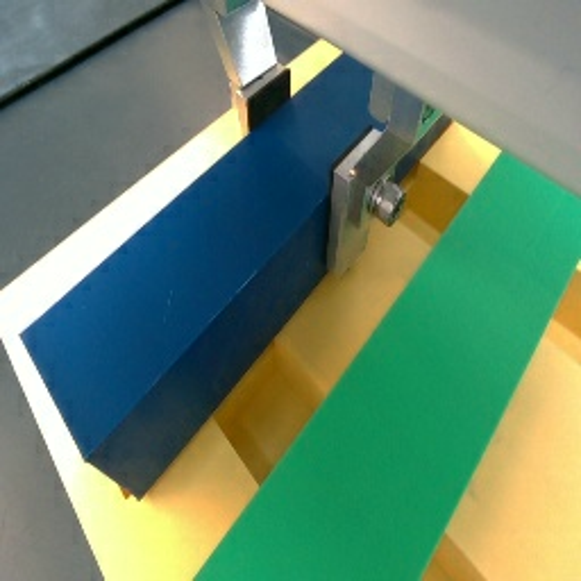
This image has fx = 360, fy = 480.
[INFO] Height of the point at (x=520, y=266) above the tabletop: 3.1 inches
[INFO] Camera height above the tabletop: 6.8 inches
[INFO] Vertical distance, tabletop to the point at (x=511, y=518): 2.0 inches
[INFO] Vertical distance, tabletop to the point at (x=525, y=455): 2.0 inches
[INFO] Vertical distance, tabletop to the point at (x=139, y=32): 0.0 inches
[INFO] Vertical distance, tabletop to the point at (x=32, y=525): 0.0 inches
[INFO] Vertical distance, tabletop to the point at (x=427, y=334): 3.1 inches
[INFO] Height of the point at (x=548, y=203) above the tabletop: 3.1 inches
